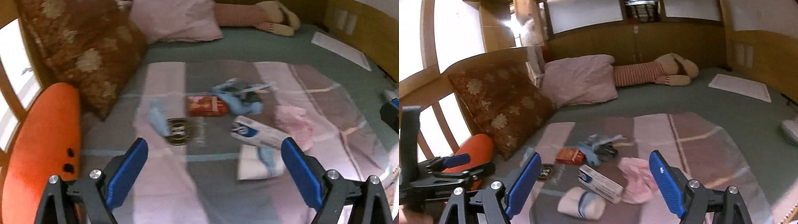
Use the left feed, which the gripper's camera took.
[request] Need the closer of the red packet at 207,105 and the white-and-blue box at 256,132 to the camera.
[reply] Going with the white-and-blue box.
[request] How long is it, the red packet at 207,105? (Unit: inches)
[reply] That's around 4.1 inches.
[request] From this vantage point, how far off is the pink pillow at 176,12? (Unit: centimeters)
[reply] It's 77.7 centimeters away.
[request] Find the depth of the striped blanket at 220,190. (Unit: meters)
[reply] The striped blanket at 220,190 sits about 0.277 meters away.
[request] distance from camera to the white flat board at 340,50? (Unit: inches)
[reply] I'd estimate 37.5 inches.
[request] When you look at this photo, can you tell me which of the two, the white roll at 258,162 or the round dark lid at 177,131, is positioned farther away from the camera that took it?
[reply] Looks like the round dark lid.
